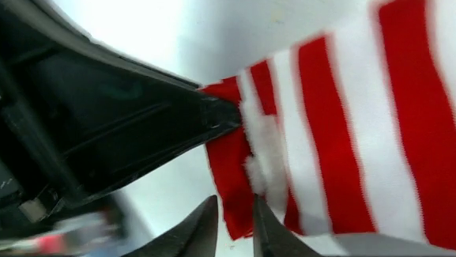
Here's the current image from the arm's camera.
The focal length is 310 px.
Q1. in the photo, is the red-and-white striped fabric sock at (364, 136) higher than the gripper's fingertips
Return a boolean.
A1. true

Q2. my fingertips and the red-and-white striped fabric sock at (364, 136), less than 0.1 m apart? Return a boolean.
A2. true

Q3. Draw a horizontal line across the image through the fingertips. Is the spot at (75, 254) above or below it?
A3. below

